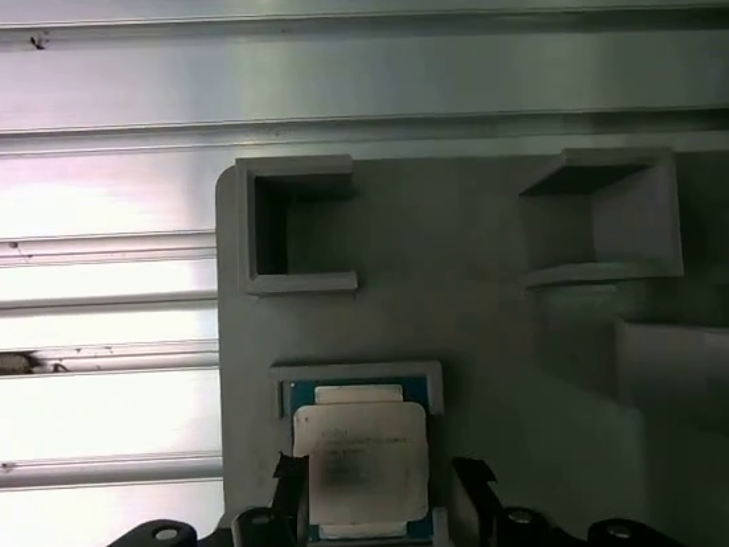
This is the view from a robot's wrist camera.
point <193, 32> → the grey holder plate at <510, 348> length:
16.4 cm
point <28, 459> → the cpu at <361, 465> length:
12.1 cm
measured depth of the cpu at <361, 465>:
16.7 cm
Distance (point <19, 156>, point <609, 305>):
22.1 cm
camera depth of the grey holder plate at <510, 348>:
18.6 cm
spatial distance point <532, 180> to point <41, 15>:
18.9 cm
